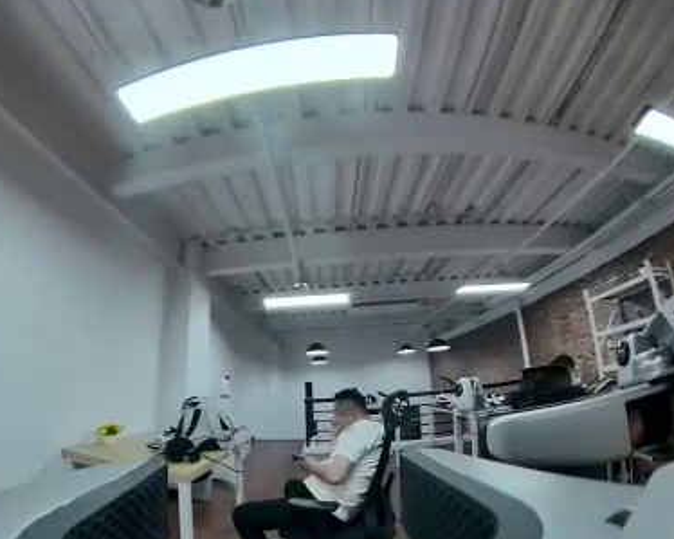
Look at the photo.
In this photo, of pixel (433, 190) and pixel (460, 251), the more distant one is pixel (460, 251).
Looking through the camera, pixel (510, 246) is about 3.4 m away.
Of pixel (170, 202) and pixel (350, 100), the one with the larger depth is pixel (170, 202).
From the viewpoint of this photo, pixel (163, 298) is 2.5 m away.
The distance from the camera to pixel (186, 287) comes out to 2.8 m.
The vector from pixel (460, 251) to pixel (510, 246) has a length of 0.7 m.
